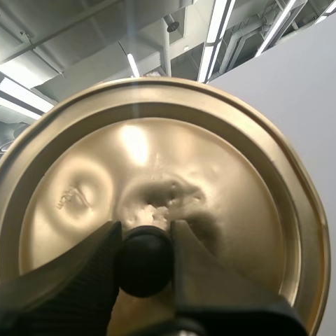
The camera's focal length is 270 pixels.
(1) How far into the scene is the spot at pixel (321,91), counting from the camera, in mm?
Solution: 390mm
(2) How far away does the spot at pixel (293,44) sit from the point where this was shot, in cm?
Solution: 39.9cm
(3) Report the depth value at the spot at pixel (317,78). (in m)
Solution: 0.392m
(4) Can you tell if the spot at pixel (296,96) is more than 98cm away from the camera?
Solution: Nope
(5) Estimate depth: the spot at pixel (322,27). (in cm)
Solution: 40.2cm
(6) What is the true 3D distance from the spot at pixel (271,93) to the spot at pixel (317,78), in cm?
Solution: 7.3cm
